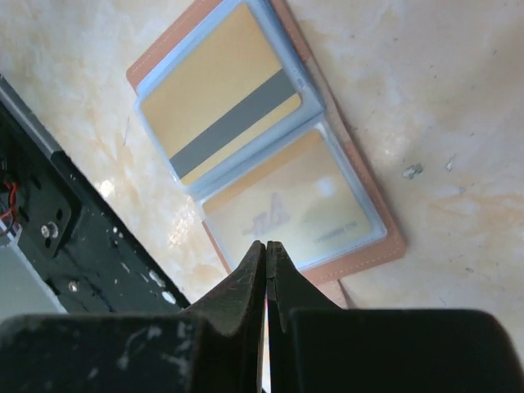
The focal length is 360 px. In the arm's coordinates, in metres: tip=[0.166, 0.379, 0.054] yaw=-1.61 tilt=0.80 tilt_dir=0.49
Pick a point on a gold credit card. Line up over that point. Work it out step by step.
Gold credit card: pixel (291, 204)
Spot straight below the gripper: (304, 225)
Offset right in the image ~ -0.007 m
Offset up in the image ~ 0.010 m
Image right, in the arm's axes = (cos(yaw), sin(yaw)) = (cos(-1.61), sin(-1.61)) = (-0.039, -0.999)
Image up, in the arm's axes = (-sin(yaw), cos(yaw)) = (0.999, -0.039)
Move = offset right * image right + offset up * image up = -0.007 * (-0.039, -0.999) + 0.010 * (0.999, -0.039) = (0.010, 0.007) m
New position = tip + move = (0.166, 0.379) + (0.010, 0.007) = (0.176, 0.386) m
Length of the move = sqrt(0.010**2 + 0.007**2) = 0.012 m
Already lined up (within 0.02 m)? 0.012 < 0.02, so yes
